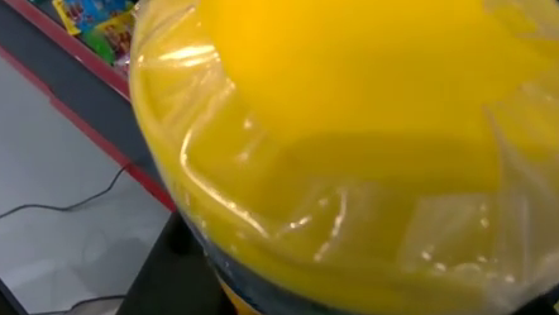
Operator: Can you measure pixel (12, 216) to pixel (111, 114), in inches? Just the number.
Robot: 16.8
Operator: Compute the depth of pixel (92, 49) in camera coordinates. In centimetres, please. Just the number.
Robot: 90.5
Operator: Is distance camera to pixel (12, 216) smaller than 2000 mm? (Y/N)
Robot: Y.
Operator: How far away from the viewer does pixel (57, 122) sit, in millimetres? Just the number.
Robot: 1394
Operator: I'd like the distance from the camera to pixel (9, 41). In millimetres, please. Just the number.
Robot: 1446
